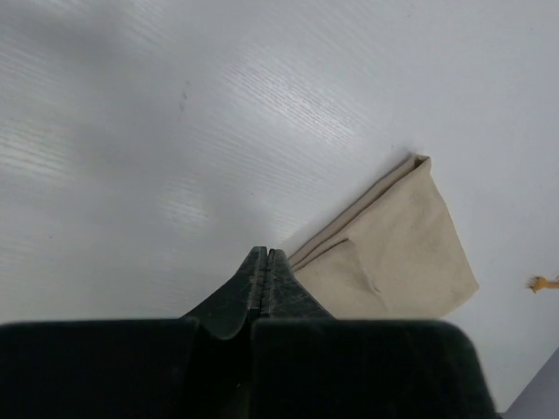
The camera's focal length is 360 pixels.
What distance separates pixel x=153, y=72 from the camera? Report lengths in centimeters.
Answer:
21.0 centimeters.
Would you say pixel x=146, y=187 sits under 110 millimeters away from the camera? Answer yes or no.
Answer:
No.
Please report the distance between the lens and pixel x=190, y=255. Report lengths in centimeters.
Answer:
27.4 centimeters.
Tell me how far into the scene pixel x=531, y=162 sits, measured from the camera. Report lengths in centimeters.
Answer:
40.4 centimeters.
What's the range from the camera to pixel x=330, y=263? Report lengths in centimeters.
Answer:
33.3 centimeters.
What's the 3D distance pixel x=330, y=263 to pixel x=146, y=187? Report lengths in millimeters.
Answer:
178 millimeters.
